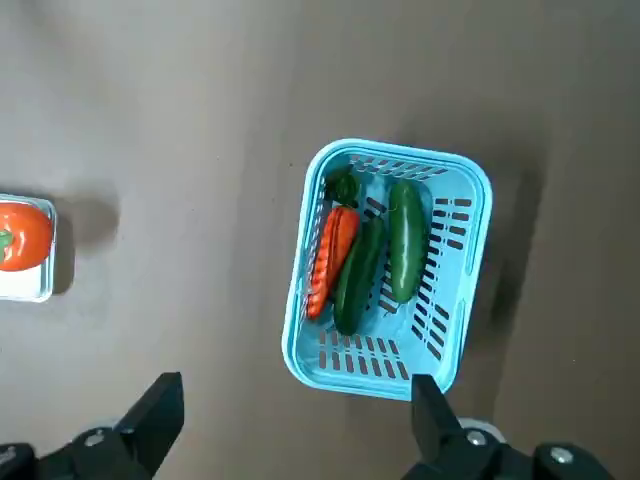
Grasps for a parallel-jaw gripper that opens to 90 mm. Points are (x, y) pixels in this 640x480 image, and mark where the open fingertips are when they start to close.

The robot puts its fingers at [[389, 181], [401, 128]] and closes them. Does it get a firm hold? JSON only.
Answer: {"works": true}

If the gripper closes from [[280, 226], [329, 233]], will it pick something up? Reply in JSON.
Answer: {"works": true}

